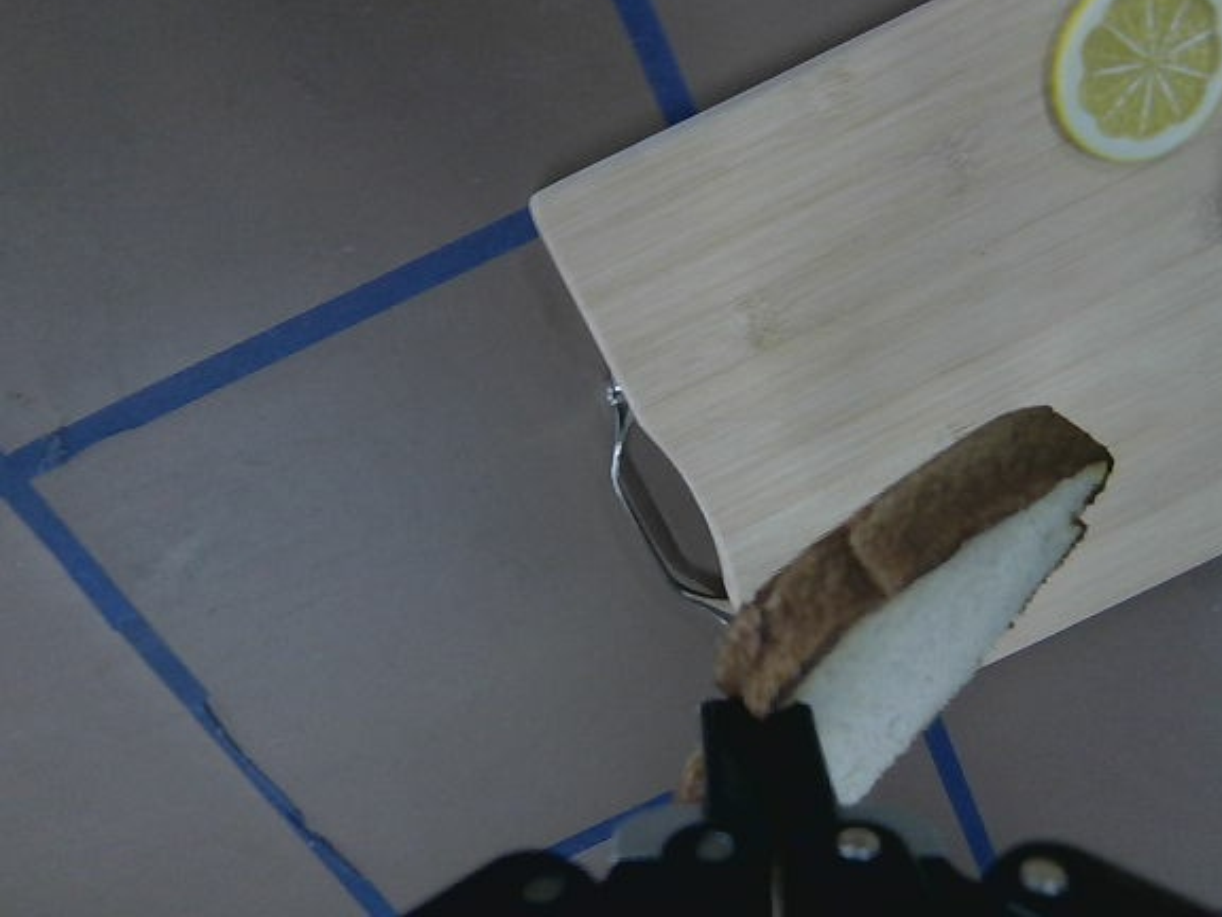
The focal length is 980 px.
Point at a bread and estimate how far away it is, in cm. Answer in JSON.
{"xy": [883, 618], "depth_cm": 16.6}
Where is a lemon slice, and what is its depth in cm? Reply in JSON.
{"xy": [1142, 58], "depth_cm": 30.4}
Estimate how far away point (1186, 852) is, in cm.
48.4
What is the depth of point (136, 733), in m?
0.348
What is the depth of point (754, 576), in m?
0.358
